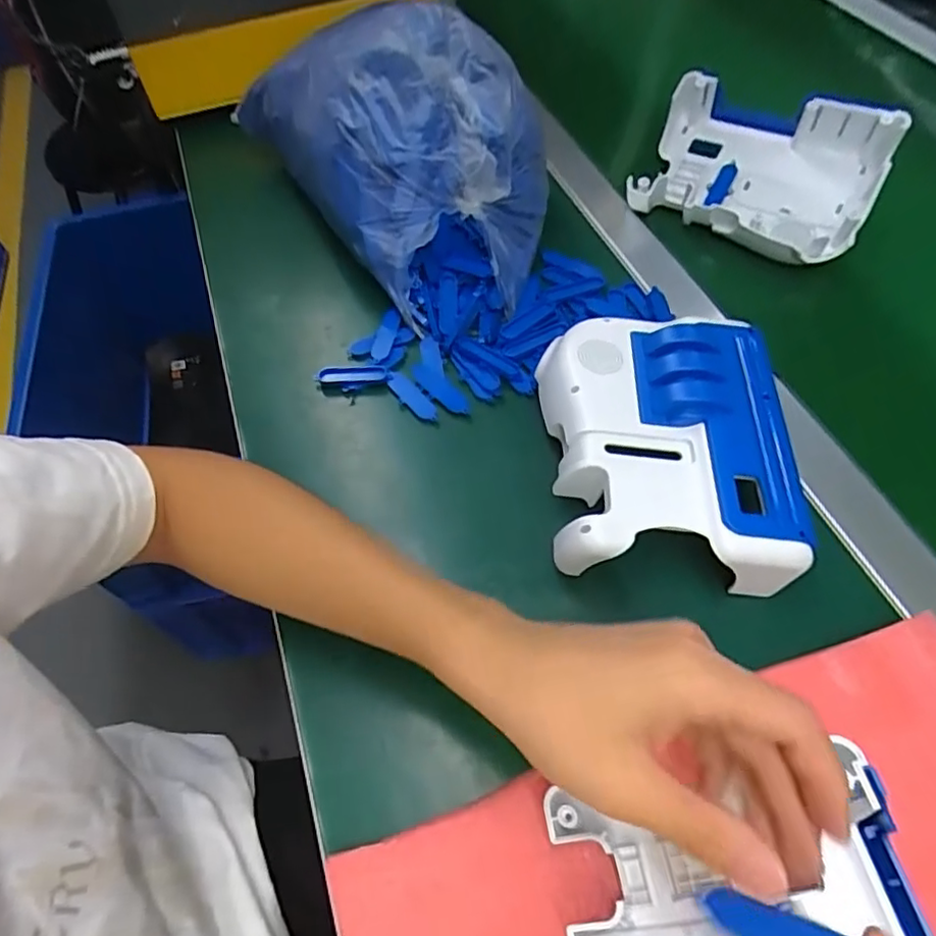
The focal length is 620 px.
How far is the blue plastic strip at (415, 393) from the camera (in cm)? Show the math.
Endpoints: (388, 373), (436, 420)
Physical size: about 5.0 cm
Size in the image = sqrt((436 - 388)^2 + (420 - 373)^2) = 67 px
Depth = focal length * physical size / size in the image = 620 * 5.0 / 67 = 46.3 cm
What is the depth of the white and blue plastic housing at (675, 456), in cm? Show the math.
Endpoints: (730, 320), (730, 593)
Physical size: about 17.2 cm
Size in the image = 593 - 320 = 273 px
Depth = focal length * physical size / size in the image = 620 * 17.2 / 273 = 39.1 cm
